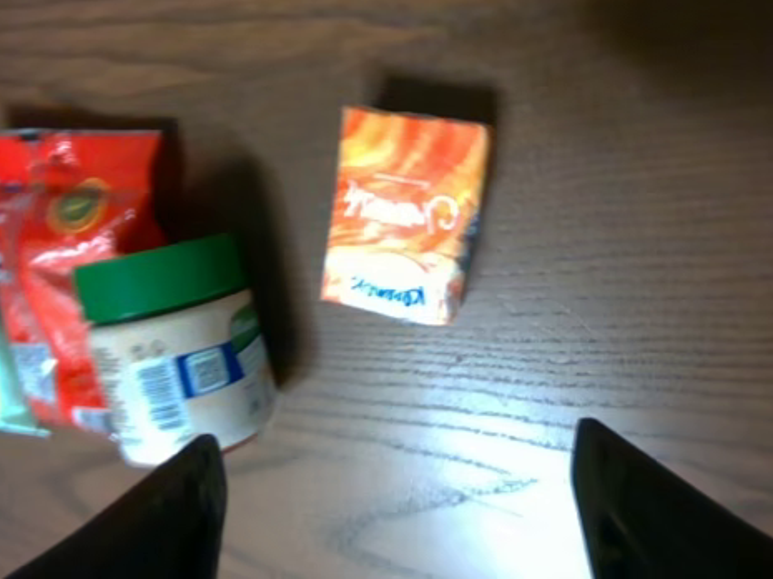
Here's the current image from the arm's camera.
Does going left move the gripper away from the red snack bag located at (67, 215)?
A. No
B. Yes
Answer: A. No
which way does the jar need to move to get to the orange tissue pack? left or right?
A. right
B. left
Answer: A. right
To keep away from the barcode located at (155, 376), should the gripper head left or head right?
A. left
B. right
Answer: B. right
